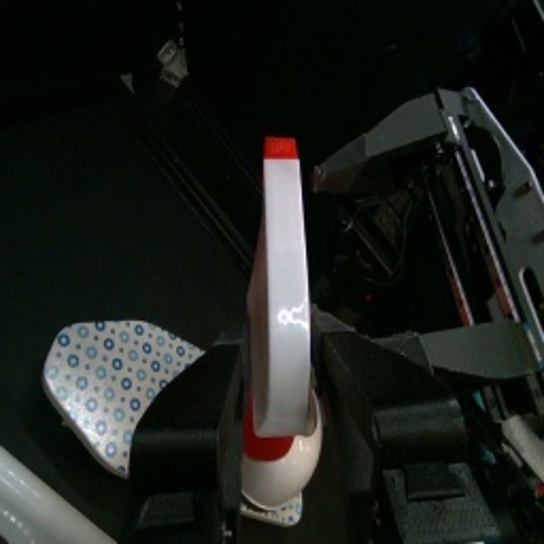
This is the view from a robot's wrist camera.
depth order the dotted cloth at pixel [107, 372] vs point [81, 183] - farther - Point [81, 183].
